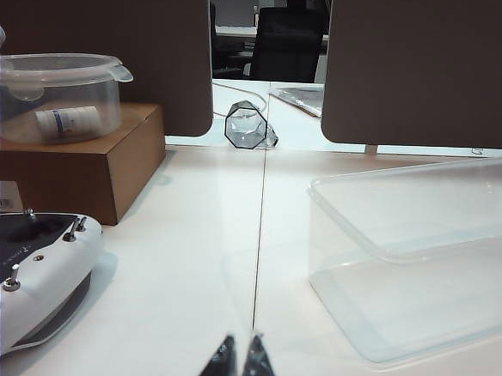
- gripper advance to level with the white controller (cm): 15.9
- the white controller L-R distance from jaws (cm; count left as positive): +17.2
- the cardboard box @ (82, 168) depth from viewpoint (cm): 46.4
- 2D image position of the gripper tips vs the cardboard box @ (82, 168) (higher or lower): lower
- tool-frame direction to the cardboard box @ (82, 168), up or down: down
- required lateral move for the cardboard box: left
